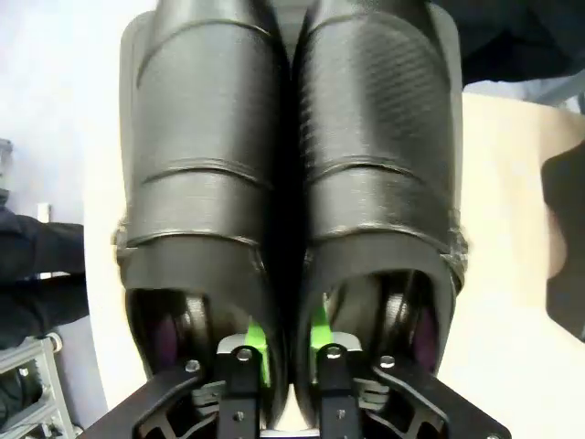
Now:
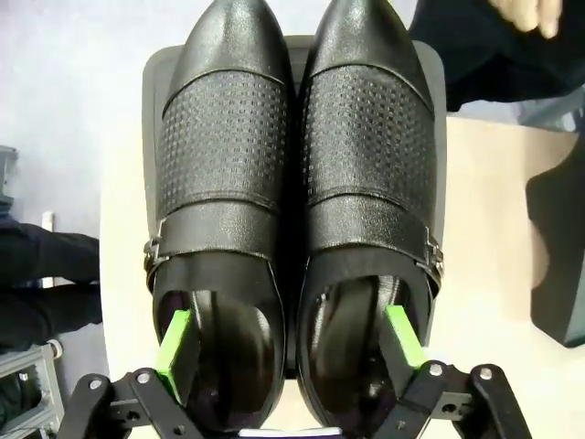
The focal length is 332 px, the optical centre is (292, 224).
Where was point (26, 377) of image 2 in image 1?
[26, 372]
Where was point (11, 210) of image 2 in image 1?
[7, 203]
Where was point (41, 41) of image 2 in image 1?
[33, 32]
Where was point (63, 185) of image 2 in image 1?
[58, 175]
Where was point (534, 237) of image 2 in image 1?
[550, 223]
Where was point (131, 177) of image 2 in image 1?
[113, 164]
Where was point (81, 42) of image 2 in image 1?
[74, 30]
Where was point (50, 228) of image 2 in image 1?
[47, 219]
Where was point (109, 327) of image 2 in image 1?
[95, 326]
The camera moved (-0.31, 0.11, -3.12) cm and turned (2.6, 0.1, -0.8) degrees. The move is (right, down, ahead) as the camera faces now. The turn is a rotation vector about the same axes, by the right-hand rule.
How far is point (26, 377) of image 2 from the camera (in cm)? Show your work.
Match in image 1: (26, 372)
Lens distortion: too large to triangulate
Estimated depth ~ 93.3 cm
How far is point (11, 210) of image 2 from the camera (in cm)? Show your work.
Match in image 1: (7, 203)
Lens distortion: too large to triangulate
Estimated depth ~ 117.8 cm
